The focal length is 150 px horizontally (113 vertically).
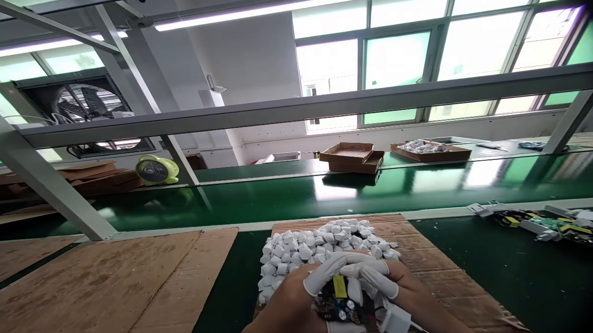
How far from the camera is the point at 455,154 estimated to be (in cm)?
84.1

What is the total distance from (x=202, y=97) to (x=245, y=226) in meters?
0.487

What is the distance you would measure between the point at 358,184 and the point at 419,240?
51.5 centimetres

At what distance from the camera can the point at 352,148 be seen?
3.650ft

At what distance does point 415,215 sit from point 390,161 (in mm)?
727

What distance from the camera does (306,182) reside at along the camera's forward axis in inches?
100.06

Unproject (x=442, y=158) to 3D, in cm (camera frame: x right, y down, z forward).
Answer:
(82.4, -6.1, 84.2)

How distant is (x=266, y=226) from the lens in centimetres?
46.3

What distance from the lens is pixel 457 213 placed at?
1.456 ft

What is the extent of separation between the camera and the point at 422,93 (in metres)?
0.349

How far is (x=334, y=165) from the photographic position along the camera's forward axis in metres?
0.876

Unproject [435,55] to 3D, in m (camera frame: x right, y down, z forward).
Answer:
(1.610, -1.710, 1.688)

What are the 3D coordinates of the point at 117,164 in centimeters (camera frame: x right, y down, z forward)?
(-165.9, -2.9, 138.0)

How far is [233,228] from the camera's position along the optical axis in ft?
1.551

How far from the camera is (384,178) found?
8.169ft
